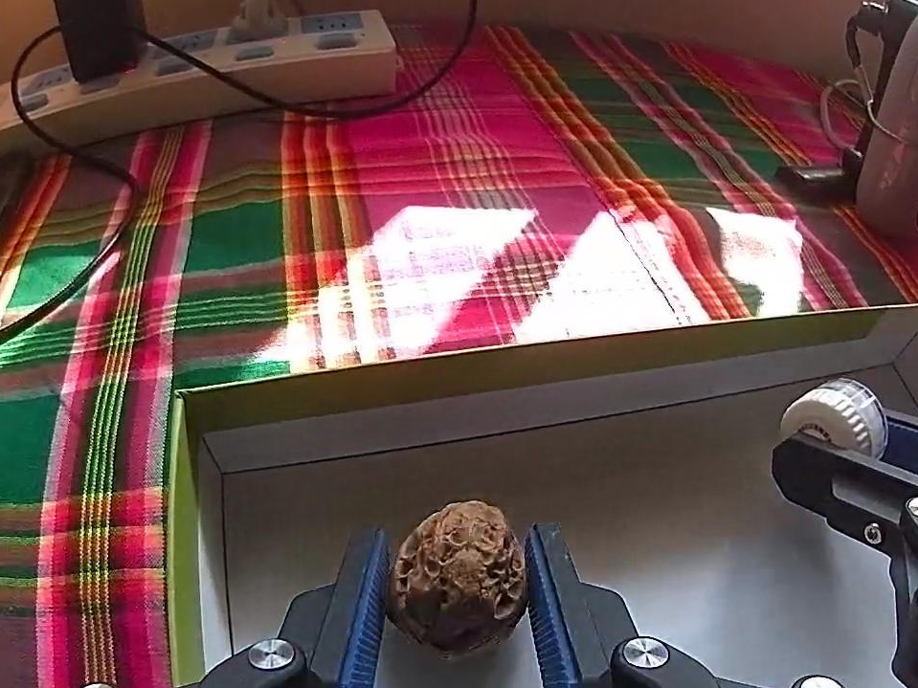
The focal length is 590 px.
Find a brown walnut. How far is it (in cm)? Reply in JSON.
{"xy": [456, 580], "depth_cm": 9.8}
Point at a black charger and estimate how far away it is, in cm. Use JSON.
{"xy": [100, 11], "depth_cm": 20.6}
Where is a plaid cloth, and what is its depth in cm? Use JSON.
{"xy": [578, 183], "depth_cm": 23.2}
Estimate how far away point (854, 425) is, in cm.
11.8
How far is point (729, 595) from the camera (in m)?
0.130
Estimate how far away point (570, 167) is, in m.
0.238
